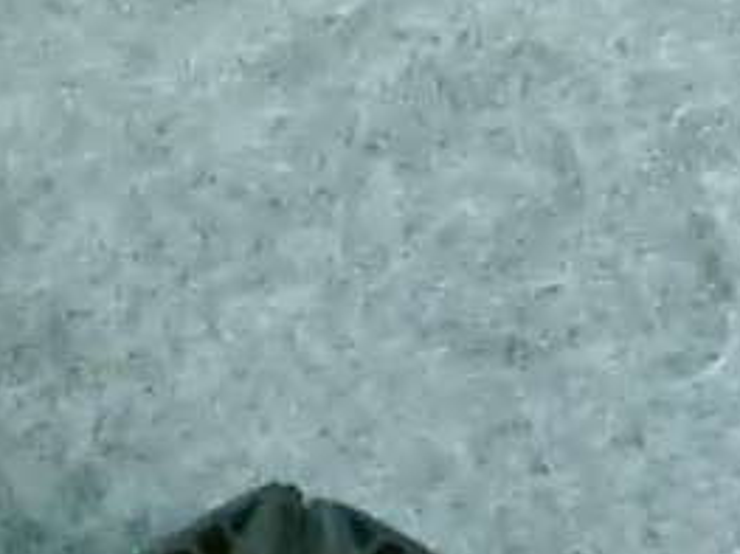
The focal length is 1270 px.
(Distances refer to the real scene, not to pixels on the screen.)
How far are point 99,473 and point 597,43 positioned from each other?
0.325ft

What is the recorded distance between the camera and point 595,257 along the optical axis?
18.2 cm

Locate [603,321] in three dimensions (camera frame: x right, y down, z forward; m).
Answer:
(0.033, 0.006, 0.177)

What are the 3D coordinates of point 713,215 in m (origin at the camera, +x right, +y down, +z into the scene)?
(0.049, -0.009, 0.182)

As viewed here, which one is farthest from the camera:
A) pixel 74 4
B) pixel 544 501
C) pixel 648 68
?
pixel 74 4

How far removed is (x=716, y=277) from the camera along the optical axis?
17.8cm

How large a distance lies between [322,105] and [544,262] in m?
0.045

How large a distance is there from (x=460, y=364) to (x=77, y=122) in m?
0.075

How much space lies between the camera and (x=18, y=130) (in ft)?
0.675

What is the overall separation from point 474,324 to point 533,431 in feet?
0.059

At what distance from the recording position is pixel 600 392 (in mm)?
173

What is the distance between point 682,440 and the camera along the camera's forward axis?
0.552ft

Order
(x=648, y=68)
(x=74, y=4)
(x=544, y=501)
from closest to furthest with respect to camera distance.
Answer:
(x=544, y=501)
(x=648, y=68)
(x=74, y=4)

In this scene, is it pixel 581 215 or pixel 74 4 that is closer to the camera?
pixel 581 215

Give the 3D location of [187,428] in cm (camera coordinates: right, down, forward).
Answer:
(-2.6, 2.1, 17.9)

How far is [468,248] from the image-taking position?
18.5 cm

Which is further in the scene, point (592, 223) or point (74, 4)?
point (74, 4)

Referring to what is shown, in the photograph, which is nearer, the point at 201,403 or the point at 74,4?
the point at 201,403

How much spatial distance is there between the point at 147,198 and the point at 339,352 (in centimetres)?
4.1

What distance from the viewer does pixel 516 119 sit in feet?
0.635

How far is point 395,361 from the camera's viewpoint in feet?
0.588

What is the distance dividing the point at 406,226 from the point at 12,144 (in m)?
0.066

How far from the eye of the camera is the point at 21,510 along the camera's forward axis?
0.581 ft
